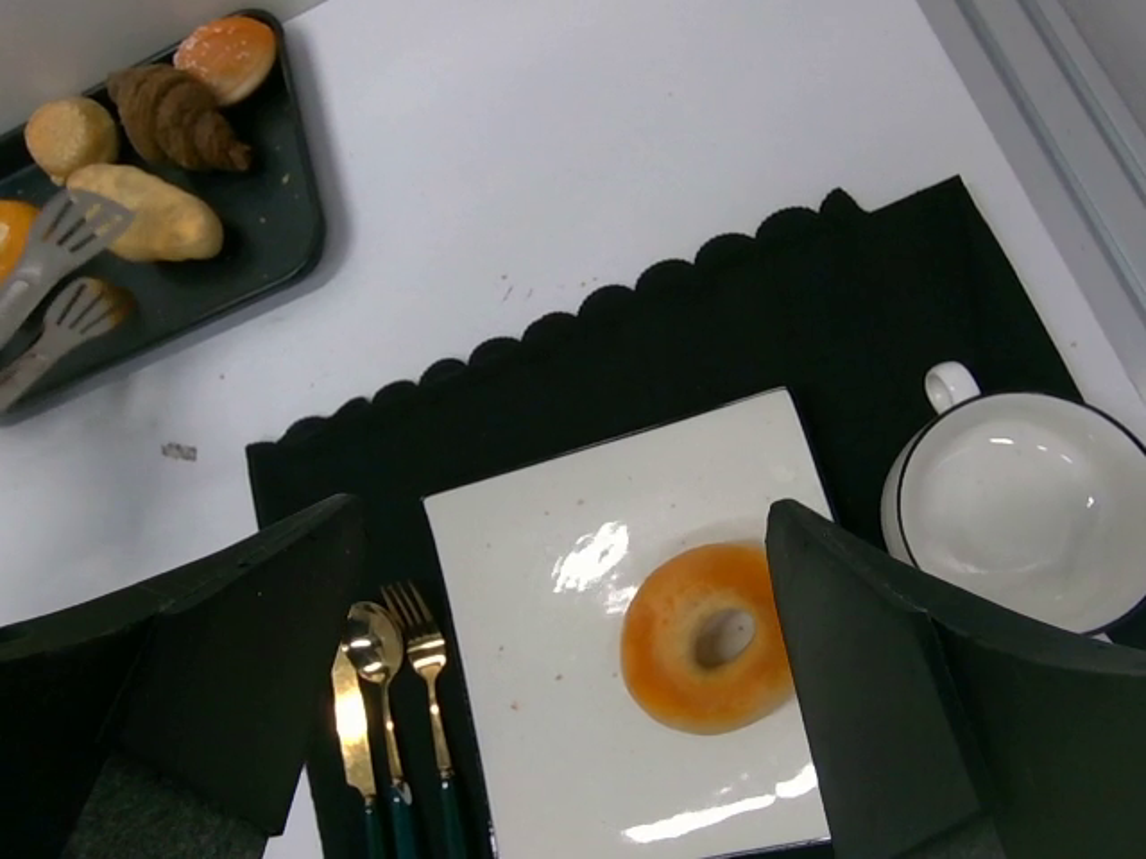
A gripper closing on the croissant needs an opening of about 0.07 metres.
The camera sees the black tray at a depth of 0.50 metres.
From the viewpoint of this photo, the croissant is 0.48 metres away.
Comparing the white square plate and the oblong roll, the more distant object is the oblong roll.
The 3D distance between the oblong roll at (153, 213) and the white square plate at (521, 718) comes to 0.42 metres.
